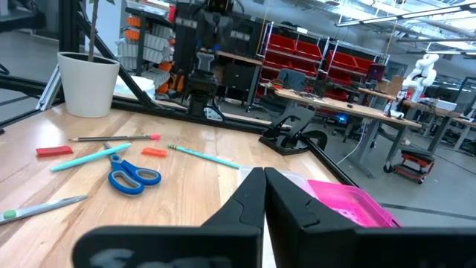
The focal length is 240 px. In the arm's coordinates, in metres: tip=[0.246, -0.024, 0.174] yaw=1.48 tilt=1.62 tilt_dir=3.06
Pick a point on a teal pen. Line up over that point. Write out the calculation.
Teal pen: pixel (103, 152)
Going straight down, the gripper lands: below the image
Error right in the image ~ -0.228 m
Error up in the image ~ 0.308 m
Image right, in the arm's axes = (cos(yaw), sin(yaw)) = (cos(1.48), sin(1.48)) = (0.091, 0.996)
Image up, in the arm's axes = (-sin(yaw), cos(yaw)) = (-0.996, 0.091)
Move = error right * image right + error up * image up = -0.228 * (0.091, 0.996) + 0.308 * (-0.996, 0.091) = (-0.328, -0.199) m
Goal = tip + move = (0.246, -0.024) + (-0.328, -0.199) = (-0.082, -0.223) m
Distance to move = sqrt((-0.328)**2 + (-0.199)**2) = 0.384 m
Lined up before the move (within 0.02 m)? 0.384 >= 0.02, so no
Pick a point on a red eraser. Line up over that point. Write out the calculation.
Red eraser: pixel (63, 150)
Going straight down, the gripper lands: below the image
Error right in the image ~ -0.290 m
Error up in the image ~ 0.294 m
Image right, in the arm's axes = (cos(yaw), sin(yaw)) = (cos(1.48), sin(1.48)) = (0.091, 0.996)
Image up, in the arm's axes = (-sin(yaw), cos(yaw)) = (-0.996, 0.091)
Move = error right * image right + error up * image up = -0.290 * (0.091, 0.996) + 0.294 * (-0.996, 0.091) = (-0.319, -0.262) m
Goal = tip + move = (0.246, -0.024) + (-0.319, -0.262) = (-0.073, -0.286) m
Distance to move = sqrt((-0.319)**2 + (-0.262)**2) = 0.413 m
Lined up before the move (within 0.02 m)? 0.413 >= 0.02, so no
